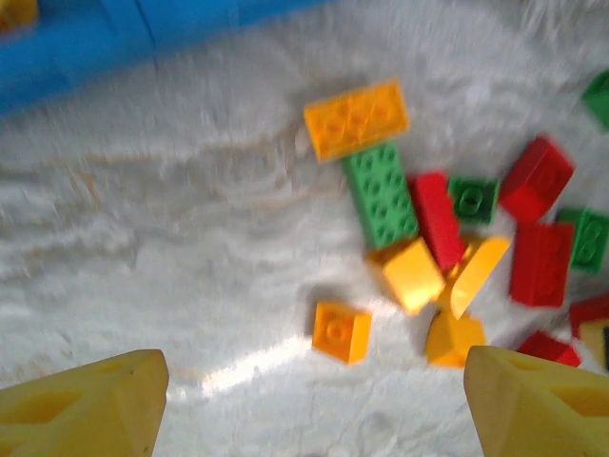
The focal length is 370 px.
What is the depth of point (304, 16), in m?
0.235
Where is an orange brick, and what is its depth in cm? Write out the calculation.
Pixel: (341, 331)
Edge pixels: (313, 328), (370, 336)
Apparent size = sqrt((370 - 313)^2 + (336 - 328)^2) = 58 px
Actual size ≈ 3.7 cm
Depth = focal length * actual size / apparent size = 370 * 3.7 / 58 = 23.6 cm
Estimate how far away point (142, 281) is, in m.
0.226
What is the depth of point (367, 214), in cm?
23.9
